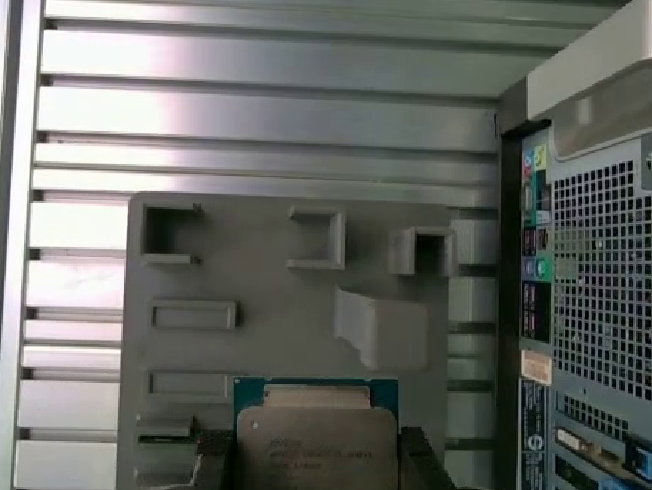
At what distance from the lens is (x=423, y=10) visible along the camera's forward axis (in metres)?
0.407

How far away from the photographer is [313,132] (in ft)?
1.293

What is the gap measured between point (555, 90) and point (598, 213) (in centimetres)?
7.3

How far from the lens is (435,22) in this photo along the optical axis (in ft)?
1.337

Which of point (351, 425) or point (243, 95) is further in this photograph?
point (243, 95)

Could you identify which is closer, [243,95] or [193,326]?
[193,326]

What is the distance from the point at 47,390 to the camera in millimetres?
366

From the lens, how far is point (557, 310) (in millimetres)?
345

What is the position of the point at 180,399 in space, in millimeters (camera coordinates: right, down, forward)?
(-93, 99, 359)

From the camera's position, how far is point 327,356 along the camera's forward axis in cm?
38.4

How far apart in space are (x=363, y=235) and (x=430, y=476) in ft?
0.872

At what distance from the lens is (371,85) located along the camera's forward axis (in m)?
0.400

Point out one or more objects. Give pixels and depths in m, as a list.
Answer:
- cpu (310,485): 0.150 m

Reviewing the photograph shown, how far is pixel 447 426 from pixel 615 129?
22.0 cm

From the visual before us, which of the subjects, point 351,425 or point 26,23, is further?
point 26,23

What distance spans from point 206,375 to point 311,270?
9.7cm

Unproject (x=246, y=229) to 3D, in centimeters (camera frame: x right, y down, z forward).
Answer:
(-5.4, -1.1, 38.0)

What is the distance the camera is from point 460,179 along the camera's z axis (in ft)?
1.334
